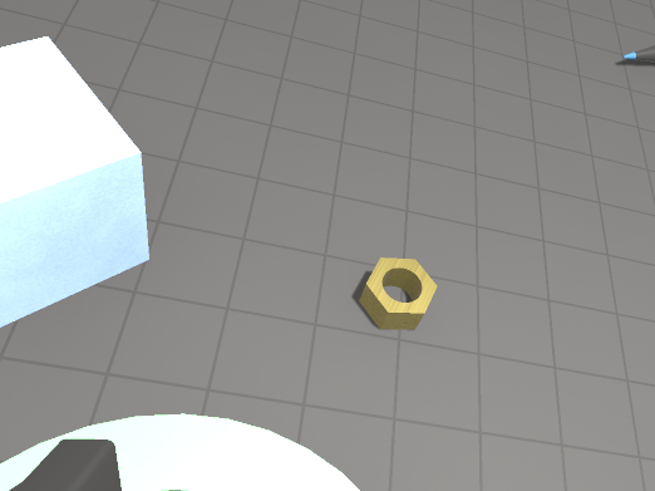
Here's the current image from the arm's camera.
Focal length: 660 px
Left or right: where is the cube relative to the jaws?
left
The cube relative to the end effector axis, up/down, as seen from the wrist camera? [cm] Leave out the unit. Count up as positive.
4
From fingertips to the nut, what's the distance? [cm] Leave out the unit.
10
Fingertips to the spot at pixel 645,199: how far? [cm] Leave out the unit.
20
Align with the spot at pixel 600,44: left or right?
right
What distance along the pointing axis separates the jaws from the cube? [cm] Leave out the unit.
5
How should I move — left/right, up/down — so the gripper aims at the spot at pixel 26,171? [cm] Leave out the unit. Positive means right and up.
(-8, 4)
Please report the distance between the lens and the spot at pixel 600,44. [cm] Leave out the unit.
32
